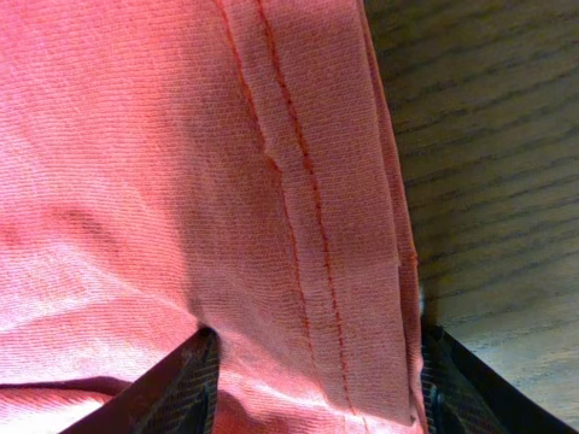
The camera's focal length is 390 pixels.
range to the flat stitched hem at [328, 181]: 0.08 m
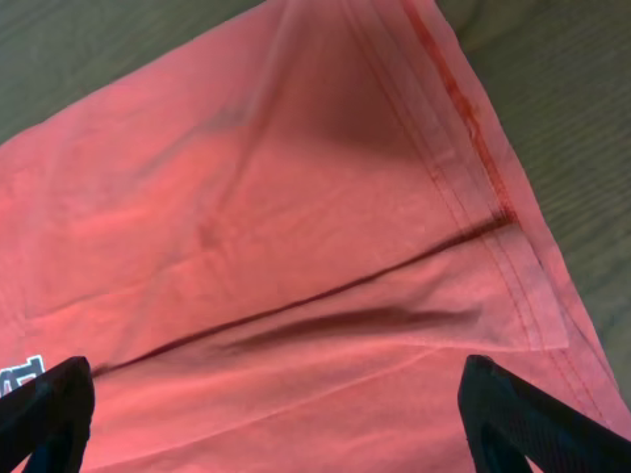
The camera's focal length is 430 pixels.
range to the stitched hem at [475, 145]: 0.25 m
